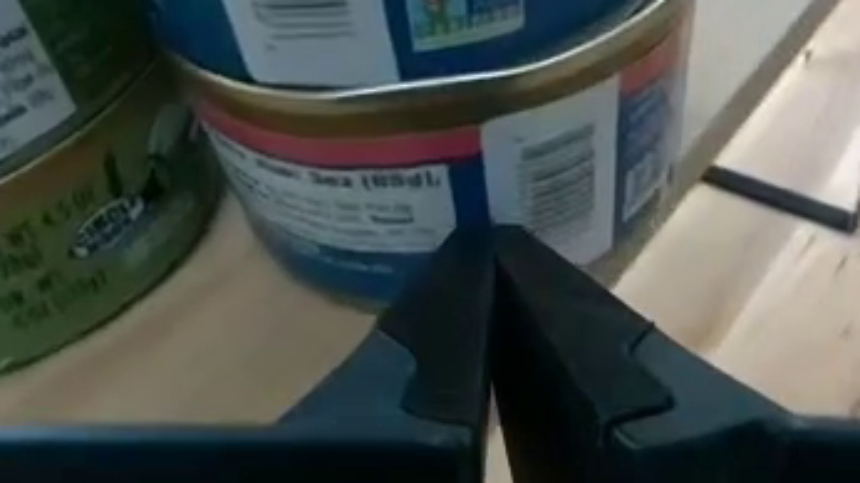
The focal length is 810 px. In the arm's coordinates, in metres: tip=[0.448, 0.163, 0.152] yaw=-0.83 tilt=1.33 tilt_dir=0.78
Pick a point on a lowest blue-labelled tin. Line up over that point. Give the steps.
Lowest blue-labelled tin: at (467, 179)
Going straight down, the gripper lands at: (495, 265)
Gap right in the image ≈ -0.002 m
Gap up in the image ≈ 0.003 m
Image right, in the arm's axes = (cos(yaw), sin(yaw)) = (cos(-0.83), sin(-0.83)) = (0.675, -0.738)
Image up, in the arm's axes = (-sin(yaw), cos(yaw)) = (0.738, 0.675)
Move = gap right * image right + gap up * image up = -0.002 * (0.675, -0.738) + 0.003 * (0.738, 0.675) = (0.001, 0.004) m
Target = tip + move = (0.448, 0.163) + (0.001, 0.004) = (0.449, 0.167) m
Length of the move = sqrt(0.001^2 + 0.004^2) = 0.004 m
Lined up before the move (within 0.02 m)? 0.004 < 0.02, so yes
